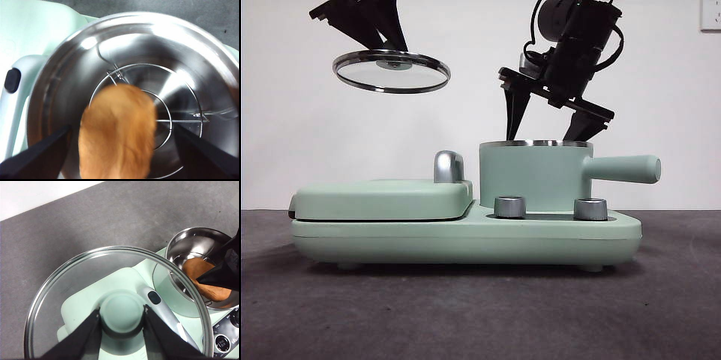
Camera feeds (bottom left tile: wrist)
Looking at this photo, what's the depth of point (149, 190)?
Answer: 0.55 metres.
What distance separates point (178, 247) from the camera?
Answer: 0.34 metres.
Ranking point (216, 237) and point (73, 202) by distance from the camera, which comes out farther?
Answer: Point (73, 202).
